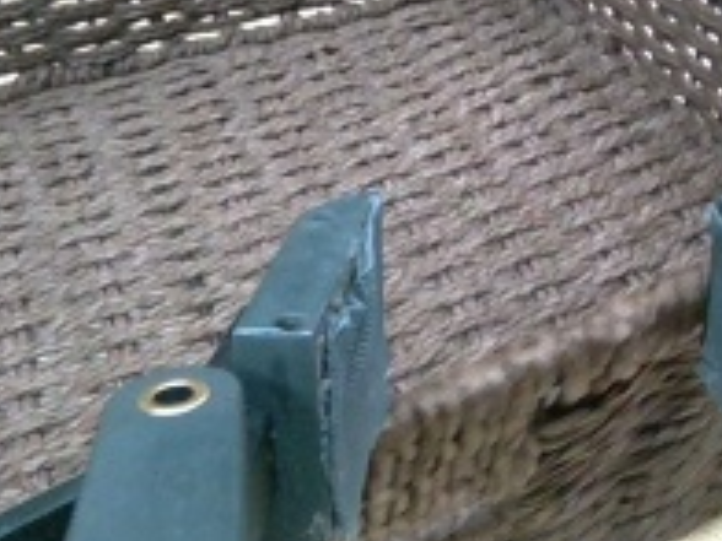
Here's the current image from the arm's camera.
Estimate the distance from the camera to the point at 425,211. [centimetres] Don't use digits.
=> twenty-four centimetres
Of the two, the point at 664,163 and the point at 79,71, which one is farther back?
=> the point at 79,71
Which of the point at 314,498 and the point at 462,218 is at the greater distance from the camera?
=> the point at 462,218
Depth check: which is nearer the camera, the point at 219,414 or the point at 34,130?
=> the point at 219,414
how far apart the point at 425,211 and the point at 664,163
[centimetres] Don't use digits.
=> eight centimetres
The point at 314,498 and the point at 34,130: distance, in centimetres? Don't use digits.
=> twenty-four centimetres
